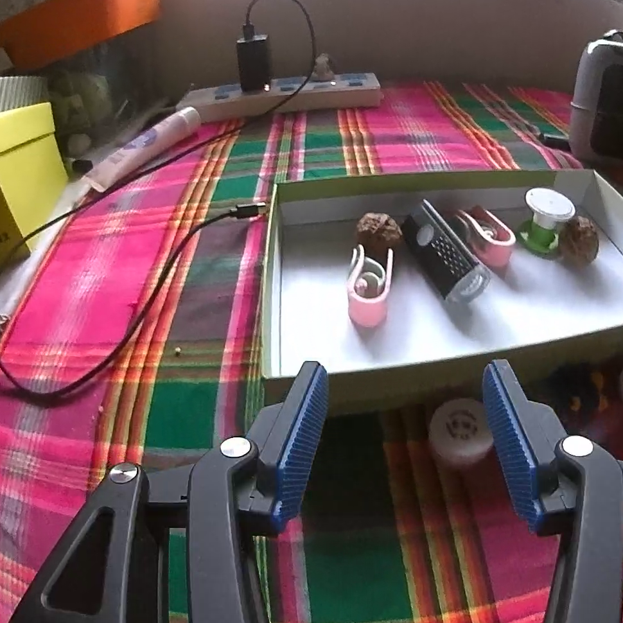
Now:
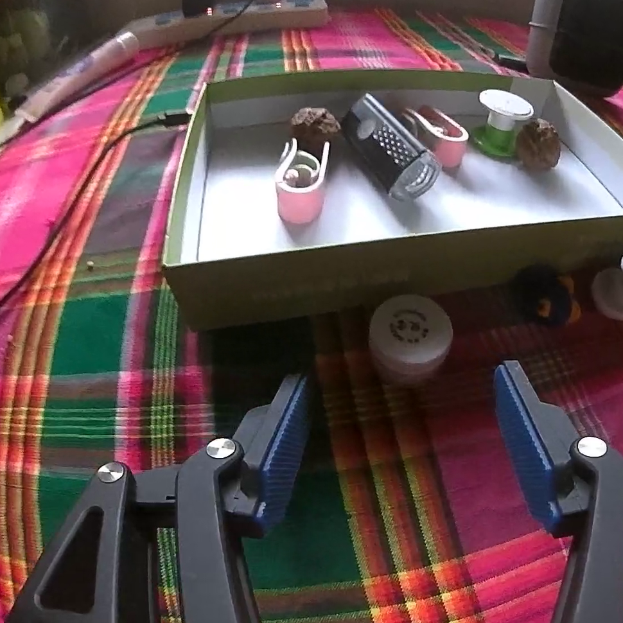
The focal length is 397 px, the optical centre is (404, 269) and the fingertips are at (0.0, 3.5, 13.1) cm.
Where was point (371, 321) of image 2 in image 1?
[431, 421]
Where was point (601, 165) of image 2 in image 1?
out of view
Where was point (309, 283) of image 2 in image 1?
[380, 388]
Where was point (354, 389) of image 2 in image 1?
[415, 472]
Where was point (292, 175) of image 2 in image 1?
[362, 284]
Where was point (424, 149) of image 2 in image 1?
[477, 261]
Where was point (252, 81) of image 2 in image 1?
[318, 183]
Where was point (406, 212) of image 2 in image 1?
[460, 314]
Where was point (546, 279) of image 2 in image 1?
[580, 377]
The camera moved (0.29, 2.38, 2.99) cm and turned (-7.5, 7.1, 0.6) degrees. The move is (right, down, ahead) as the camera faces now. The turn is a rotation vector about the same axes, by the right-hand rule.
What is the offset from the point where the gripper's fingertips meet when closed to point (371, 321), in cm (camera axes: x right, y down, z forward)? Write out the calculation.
Same point in image 1: (431, 421)
Lens distortion: too large to triangulate
Depth by eye ≈ 12.6 cm
Right of the camera = (x - centre x) * depth / focal length = (371 - 404) * 12.6 / 397 = -1.0 cm
Down from the camera = (y - centre y) * depth / focal length = (321 - 269) * 12.6 / 397 = 1.7 cm
Offset = (right, down, depth) - fingertips = (-1.0, 1.7, 12.6) - (0.0, 3.5, 13.1) = (-1.0, -1.8, -0.5) cm
Is that point where the fingertips would close? no
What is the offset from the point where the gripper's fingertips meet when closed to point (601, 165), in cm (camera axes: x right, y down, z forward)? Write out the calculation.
Same point in image 1: out of view, so can't triangulate
Depth by eye ≈ 23.3 cm
Right of the camera ≈ 13.0 cm
Down from the camera ≈ -6.9 cm
Offset = (right, down, depth) - fingertips = (13.0, -6.9, 23.3) - (0.0, 3.5, 13.1) = (13.0, -10.4, 10.2) cm
Is that point where the fingertips would close? no
